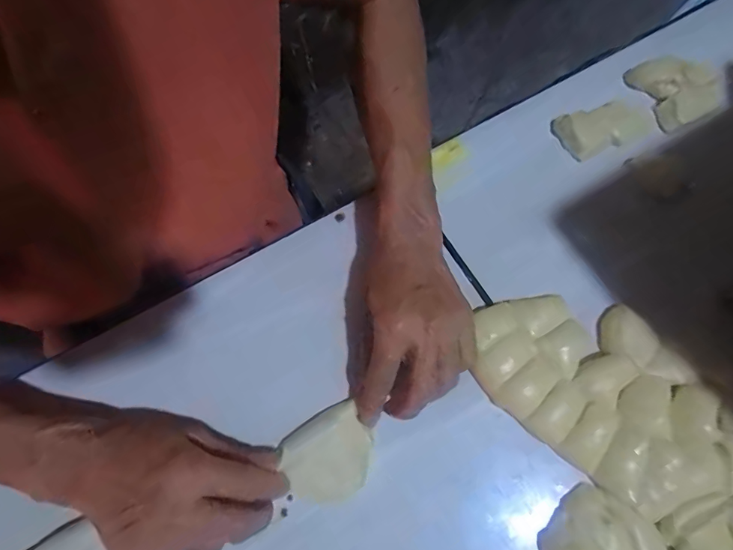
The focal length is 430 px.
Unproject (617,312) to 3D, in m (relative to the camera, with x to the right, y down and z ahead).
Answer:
(0.206, 0.030, 0.351)

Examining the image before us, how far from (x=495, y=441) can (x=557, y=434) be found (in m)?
0.069

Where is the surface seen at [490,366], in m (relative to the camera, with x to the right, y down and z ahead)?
(0.098, 0.073, 0.340)

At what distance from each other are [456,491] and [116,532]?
0.274 meters

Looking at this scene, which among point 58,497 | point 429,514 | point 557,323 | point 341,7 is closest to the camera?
point 58,497

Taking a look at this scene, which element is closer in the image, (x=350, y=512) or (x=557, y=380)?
(x=557, y=380)

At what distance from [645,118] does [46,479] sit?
0.576 m

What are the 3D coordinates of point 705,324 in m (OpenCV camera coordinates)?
(0.306, 0.044, 0.387)

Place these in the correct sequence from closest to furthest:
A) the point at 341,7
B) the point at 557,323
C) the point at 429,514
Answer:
the point at 341,7 → the point at 557,323 → the point at 429,514

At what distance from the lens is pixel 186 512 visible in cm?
25.7

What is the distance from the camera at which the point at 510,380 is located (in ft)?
1.106

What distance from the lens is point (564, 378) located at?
0.333 m

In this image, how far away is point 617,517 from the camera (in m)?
0.299

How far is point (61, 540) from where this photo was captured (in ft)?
1.044

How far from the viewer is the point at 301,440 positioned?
1.073 feet

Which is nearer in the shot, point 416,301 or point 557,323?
point 416,301

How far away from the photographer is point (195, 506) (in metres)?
0.259

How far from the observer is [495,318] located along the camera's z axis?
35.2cm

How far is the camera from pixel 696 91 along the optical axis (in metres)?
0.407

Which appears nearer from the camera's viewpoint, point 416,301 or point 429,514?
point 416,301

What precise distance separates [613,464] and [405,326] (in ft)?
0.609

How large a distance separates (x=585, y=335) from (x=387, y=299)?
0.168 m

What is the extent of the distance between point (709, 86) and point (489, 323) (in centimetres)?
31.8
